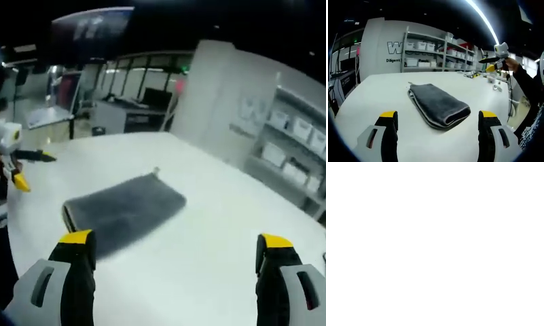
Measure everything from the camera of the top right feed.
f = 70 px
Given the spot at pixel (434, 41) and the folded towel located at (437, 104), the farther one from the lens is the spot at pixel (434, 41).
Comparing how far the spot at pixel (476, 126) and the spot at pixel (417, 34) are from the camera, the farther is the spot at pixel (417, 34).
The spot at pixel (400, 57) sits 2.41 metres from the camera.
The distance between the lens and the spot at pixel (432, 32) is 2.81 metres.
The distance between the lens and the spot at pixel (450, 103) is 0.29 metres.
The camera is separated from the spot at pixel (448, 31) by 3.19 metres.
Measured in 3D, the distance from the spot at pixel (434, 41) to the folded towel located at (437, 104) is 3.19 metres.
